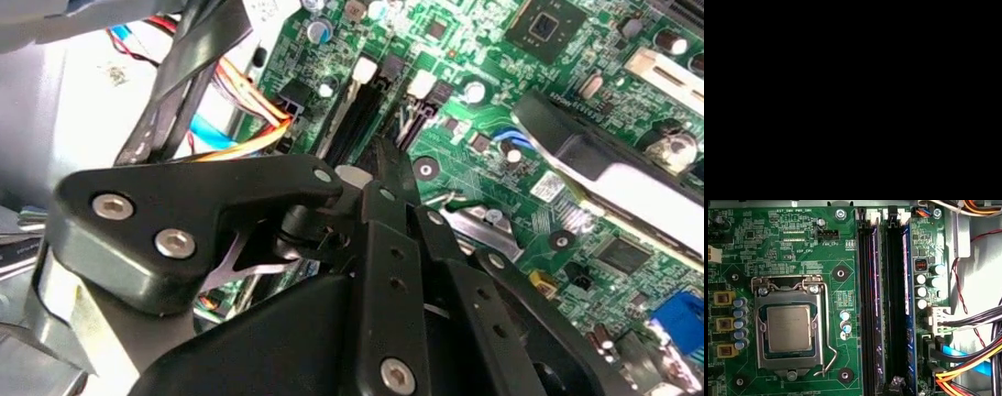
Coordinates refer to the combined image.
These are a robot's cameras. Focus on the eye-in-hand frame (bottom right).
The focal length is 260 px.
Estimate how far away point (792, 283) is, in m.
0.186
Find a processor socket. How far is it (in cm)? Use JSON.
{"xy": [789, 329], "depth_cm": 18.2}
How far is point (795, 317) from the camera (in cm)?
18.2
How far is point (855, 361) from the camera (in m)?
0.192
